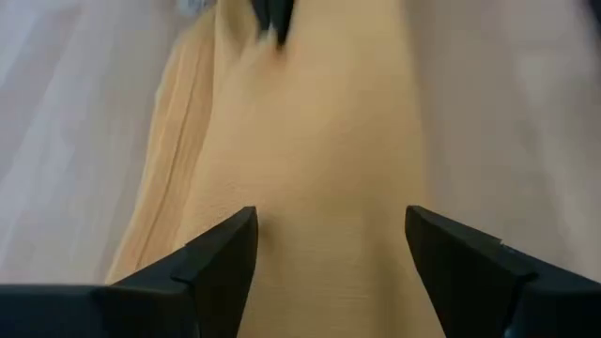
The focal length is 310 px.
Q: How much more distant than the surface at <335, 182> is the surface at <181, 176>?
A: by 1.1 in
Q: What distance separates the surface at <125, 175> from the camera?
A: Maybe 7.8 in.
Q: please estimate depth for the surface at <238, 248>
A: Approximately 3.3 in.
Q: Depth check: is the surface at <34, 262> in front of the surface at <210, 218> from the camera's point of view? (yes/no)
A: No.
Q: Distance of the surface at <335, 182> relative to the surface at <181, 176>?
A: I get 3.6 in.
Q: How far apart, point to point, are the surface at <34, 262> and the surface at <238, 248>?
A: Around 6.8 in, point to point.
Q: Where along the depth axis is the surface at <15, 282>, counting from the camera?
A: About 6.9 in from the camera.
